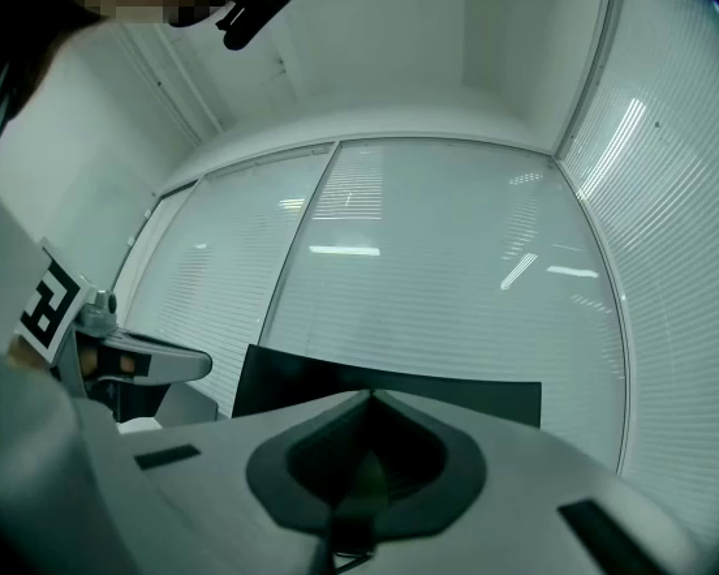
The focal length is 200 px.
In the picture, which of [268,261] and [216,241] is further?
[216,241]

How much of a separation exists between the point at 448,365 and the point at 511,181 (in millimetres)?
853

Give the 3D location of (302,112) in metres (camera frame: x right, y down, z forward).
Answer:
(-0.534, -1.586, 1.432)

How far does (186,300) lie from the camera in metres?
0.794

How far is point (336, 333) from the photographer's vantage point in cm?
58.0

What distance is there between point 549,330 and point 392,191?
2.520 ft

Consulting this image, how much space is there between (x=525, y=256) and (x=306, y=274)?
0.772m

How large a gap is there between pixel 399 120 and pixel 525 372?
1.480 m

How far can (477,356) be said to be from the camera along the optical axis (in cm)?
46.8

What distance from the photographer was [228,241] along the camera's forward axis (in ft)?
2.867

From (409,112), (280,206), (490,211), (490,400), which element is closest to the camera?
(490,400)

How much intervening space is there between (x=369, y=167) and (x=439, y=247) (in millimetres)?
566

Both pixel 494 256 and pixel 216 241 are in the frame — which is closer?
pixel 494 256

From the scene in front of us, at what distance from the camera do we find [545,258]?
1.722 ft

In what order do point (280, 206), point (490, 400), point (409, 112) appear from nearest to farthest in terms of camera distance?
point (490, 400), point (280, 206), point (409, 112)

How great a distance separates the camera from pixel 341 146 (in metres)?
1.023

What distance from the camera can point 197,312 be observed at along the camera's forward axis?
743mm

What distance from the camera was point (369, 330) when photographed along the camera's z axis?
0.563 meters

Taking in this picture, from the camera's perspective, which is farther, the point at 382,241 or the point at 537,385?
the point at 382,241

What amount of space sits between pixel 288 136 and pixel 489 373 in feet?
5.942

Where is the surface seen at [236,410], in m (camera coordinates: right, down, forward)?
(-0.232, 0.226, 0.301)

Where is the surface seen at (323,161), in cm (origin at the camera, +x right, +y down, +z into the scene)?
(-20.4, -69.9, 98.3)

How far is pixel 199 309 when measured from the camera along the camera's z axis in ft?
2.443
